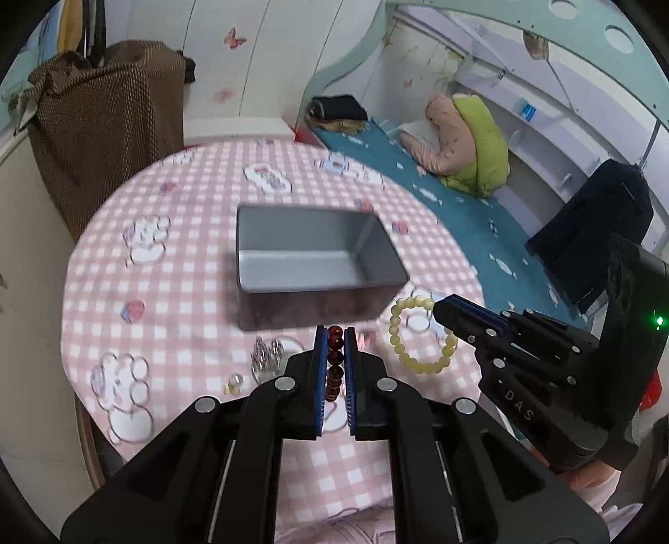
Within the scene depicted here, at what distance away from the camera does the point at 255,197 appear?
13.20 inches

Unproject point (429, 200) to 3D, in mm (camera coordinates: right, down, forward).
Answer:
(448, -324, 1128)

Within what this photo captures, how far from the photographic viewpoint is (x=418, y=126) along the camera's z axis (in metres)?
1.381

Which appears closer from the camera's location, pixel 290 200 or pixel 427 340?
pixel 427 340

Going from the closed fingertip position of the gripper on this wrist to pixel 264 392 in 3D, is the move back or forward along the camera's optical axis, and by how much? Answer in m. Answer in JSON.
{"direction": "back", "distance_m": 0.063}

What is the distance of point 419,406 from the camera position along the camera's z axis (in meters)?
0.062

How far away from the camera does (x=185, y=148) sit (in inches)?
39.38

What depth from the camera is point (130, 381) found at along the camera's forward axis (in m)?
0.147

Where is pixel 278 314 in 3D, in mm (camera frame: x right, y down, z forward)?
(-46, 36, 203)

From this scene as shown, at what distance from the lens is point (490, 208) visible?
137.8 centimetres

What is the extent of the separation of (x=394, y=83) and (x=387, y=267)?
1799 mm

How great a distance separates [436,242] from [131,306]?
0.424m

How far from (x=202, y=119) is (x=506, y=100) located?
1.988 m

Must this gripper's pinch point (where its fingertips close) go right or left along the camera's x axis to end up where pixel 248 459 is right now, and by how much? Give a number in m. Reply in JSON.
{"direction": "left", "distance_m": 0.019}

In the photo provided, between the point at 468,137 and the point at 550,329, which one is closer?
the point at 550,329

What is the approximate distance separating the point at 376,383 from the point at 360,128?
160.2 cm

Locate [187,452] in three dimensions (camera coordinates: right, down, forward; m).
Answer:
(-0.035, 0.043, 0.041)

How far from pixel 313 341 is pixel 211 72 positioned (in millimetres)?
1497

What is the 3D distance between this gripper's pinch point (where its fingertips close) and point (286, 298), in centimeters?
6.8

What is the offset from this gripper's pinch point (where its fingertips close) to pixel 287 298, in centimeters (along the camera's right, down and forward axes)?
(-3.5, -1.3, 5.7)

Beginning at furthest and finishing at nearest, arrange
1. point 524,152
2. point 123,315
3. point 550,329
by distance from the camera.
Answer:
1. point 524,152
2. point 123,315
3. point 550,329

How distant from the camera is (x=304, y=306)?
203mm

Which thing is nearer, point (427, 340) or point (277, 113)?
point (427, 340)

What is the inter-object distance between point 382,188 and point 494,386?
1.345ft

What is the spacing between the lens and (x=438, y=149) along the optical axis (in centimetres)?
131.6

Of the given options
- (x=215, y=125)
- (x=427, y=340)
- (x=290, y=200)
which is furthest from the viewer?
(x=215, y=125)

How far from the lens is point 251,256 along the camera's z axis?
26.6 cm
